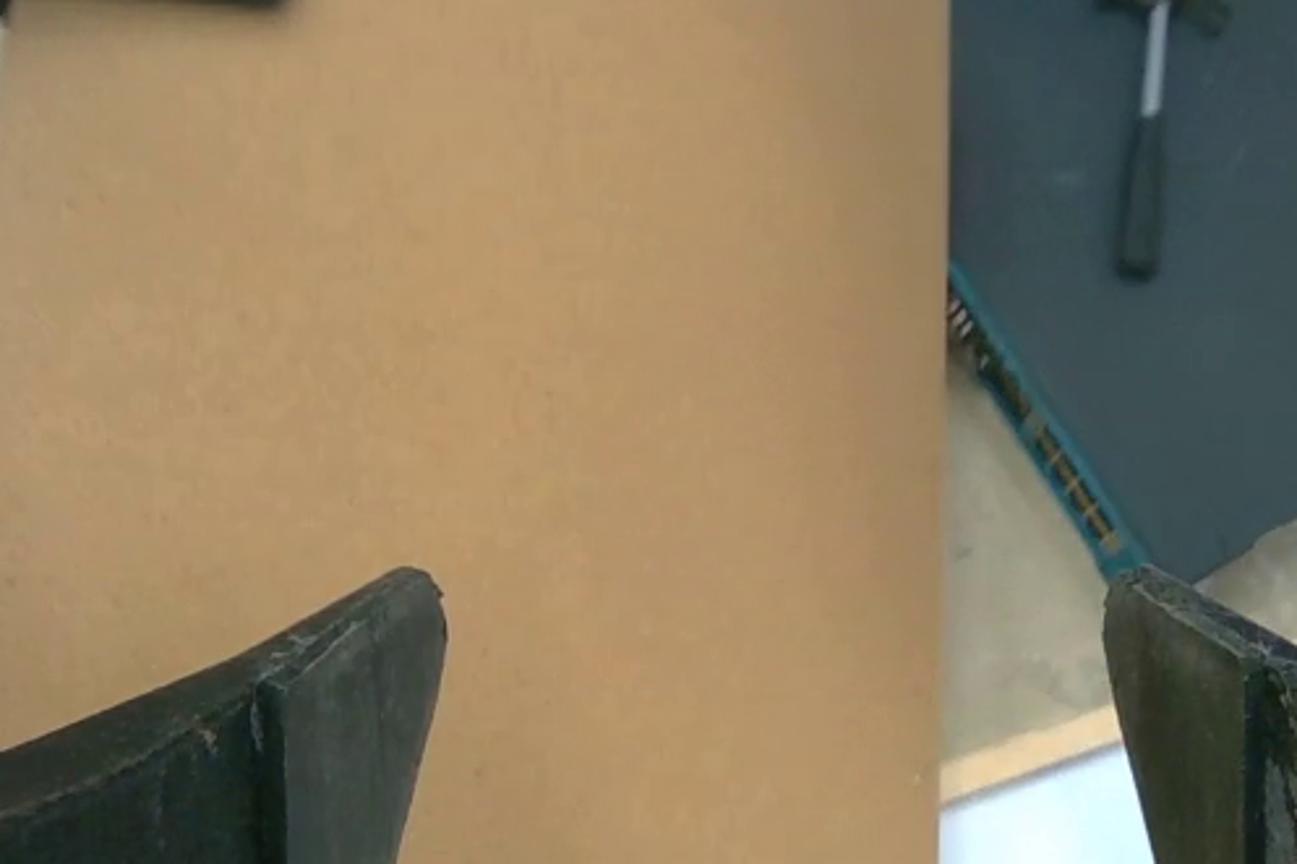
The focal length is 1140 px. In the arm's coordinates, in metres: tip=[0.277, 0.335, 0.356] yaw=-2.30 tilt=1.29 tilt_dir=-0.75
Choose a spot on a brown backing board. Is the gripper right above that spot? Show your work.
Brown backing board: at (452, 277)
Going straight down, the gripper lands at: (731, 776)
Gap right in the picture: about -0.071 m
Gap up in the picture: about 0.104 m
Picture right, in the arm's axes = (cos(yaw), sin(yaw)) = (cos(-2.30), sin(-2.30)) = (-0.666, -0.746)
Picture up, in the arm's axes = (-sin(yaw), cos(yaw)) = (0.746, -0.666)
Move = gap right * picture right + gap up * picture up = -0.071 * (-0.666, -0.746) + 0.104 * (0.746, -0.666) = (0.125, -0.016) m
Target = tip + move = (0.277, 0.335) + (0.125, -0.016) = (0.402, 0.319) m
Distance to move = sqrt(0.125^2 + (-0.016)^2) = 0.126 m
Lined up (within 0.02 m)? 0.126 >= 0.02, so no
